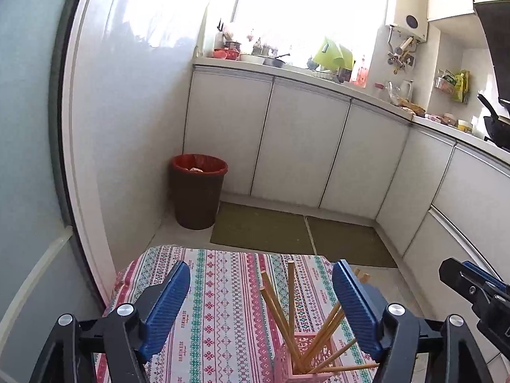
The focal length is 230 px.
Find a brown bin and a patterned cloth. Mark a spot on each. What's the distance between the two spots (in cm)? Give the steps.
Brown bin: at (198, 195), depth: about 96.3 cm
Patterned cloth: at (207, 334), depth: about 36.3 cm
Gap in the image plane: about 33.1 cm
Depth gap = 96.3 - 36.3 = 60.0 cm
Total distance = sqrt(gap in the image plane^2 + depth gap^2) = sqrt(33.1^2 + 60.0^2) = 68.5 cm
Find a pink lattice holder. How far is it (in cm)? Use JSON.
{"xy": [302, 366], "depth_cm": 28.4}
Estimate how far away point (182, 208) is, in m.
1.00
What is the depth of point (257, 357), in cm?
34.3
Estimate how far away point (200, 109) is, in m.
1.04
